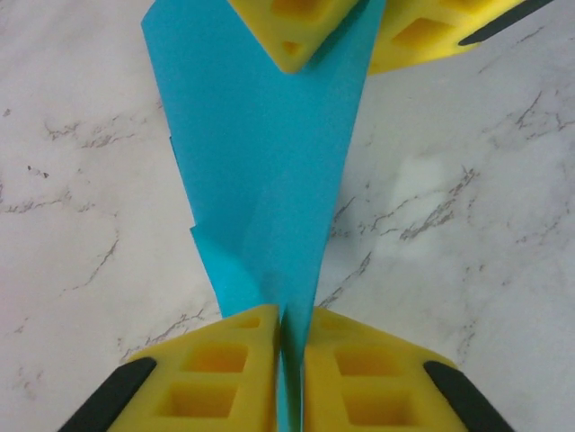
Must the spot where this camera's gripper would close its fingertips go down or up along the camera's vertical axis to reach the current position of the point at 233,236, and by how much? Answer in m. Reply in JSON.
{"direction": "up", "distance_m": 0.023}

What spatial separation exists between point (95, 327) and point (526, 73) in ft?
0.533

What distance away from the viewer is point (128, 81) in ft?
0.482

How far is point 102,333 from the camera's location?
0.384 feet

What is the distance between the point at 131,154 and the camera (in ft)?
0.444

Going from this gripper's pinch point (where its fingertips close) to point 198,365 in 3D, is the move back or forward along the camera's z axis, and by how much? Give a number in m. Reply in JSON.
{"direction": "back", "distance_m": 0.026}

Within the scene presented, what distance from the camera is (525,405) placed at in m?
0.086

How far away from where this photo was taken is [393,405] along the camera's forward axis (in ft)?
0.189

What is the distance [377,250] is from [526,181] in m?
0.047

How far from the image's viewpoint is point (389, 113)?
0.115 meters

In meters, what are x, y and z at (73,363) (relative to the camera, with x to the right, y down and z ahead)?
(-0.071, 0.050, 0.116)

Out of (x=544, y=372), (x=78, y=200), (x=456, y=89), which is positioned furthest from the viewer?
(x=78, y=200)

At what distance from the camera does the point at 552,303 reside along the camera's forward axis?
90 millimetres

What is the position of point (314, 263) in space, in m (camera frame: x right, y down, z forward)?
(0.007, 0.012, 0.088)

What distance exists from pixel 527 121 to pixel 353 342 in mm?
87

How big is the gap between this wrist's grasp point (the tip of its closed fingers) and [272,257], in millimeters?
19

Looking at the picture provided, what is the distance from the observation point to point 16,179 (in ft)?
0.479

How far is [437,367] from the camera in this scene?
6.1cm

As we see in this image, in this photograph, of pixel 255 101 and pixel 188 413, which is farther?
pixel 255 101

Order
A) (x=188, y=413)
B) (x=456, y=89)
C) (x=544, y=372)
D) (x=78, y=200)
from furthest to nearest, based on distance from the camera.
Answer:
1. (x=78, y=200)
2. (x=456, y=89)
3. (x=544, y=372)
4. (x=188, y=413)

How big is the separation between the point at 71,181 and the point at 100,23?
7.9 centimetres

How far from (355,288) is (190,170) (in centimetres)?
7.1

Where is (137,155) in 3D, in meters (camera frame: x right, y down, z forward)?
(-0.057, -0.023, 0.135)

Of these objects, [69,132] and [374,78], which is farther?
[69,132]

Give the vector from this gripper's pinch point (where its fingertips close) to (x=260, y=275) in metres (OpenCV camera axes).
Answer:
(-0.009, -0.011, 0.011)

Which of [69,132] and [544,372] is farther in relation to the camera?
[69,132]
